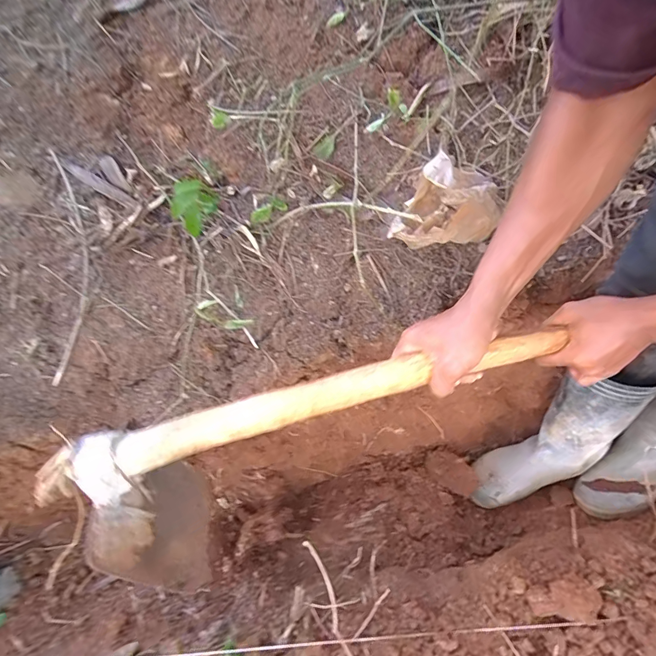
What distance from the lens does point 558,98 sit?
33.1cm

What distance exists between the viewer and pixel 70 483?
0.382 metres

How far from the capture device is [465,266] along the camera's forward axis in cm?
59.8

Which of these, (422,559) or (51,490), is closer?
(51,490)

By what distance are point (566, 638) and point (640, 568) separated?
0.472 ft

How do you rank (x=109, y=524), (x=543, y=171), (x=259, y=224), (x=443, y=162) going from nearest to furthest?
(x=543, y=171), (x=109, y=524), (x=443, y=162), (x=259, y=224)

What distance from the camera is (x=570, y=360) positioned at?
0.442 m

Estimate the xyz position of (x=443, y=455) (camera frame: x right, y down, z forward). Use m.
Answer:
(0.234, 0.260, 0.760)

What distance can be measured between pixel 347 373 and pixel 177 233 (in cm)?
37.2

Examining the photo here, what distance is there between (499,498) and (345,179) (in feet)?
2.155

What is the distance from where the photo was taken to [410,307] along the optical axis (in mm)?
586

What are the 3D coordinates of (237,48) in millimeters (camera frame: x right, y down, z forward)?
(-162, -499, 667)

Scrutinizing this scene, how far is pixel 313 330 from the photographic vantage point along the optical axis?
58.3 cm

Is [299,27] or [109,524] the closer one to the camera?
[109,524]

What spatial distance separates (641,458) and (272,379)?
2.283ft

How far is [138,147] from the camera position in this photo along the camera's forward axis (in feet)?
2.110

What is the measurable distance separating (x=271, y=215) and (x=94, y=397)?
408 millimetres

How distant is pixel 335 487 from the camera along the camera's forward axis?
74.1cm

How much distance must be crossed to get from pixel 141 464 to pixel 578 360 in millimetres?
495

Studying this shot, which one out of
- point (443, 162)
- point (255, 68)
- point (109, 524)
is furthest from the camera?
point (255, 68)

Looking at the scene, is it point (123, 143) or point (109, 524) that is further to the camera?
point (123, 143)

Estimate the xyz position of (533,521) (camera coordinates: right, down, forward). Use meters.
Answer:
(0.395, 0.372, 0.719)

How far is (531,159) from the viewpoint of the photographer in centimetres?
35.7
